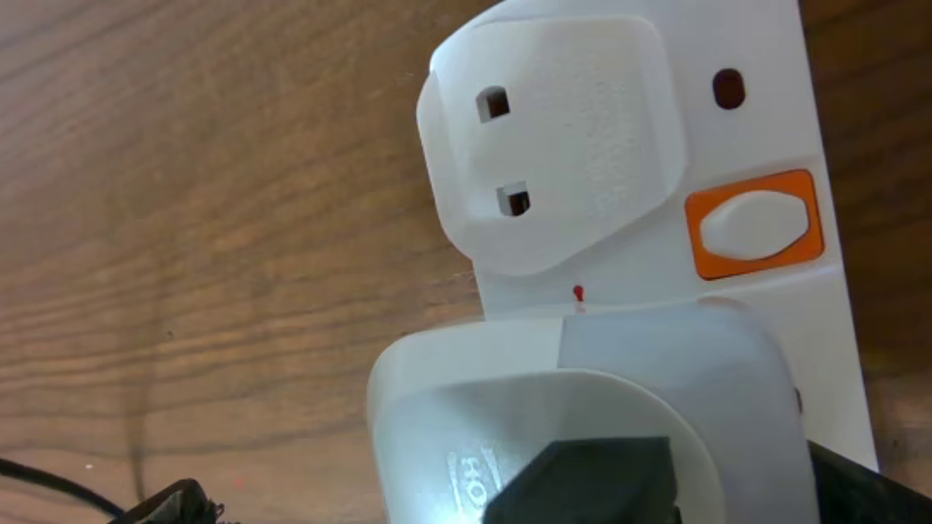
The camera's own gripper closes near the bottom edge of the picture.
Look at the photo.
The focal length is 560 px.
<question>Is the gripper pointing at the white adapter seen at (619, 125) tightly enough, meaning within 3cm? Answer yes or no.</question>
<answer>No.</answer>
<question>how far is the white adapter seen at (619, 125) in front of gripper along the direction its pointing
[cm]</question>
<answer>2.8cm.</answer>
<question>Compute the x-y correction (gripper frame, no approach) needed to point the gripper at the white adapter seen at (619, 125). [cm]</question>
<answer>2.5cm right / 6.0cm up.</answer>
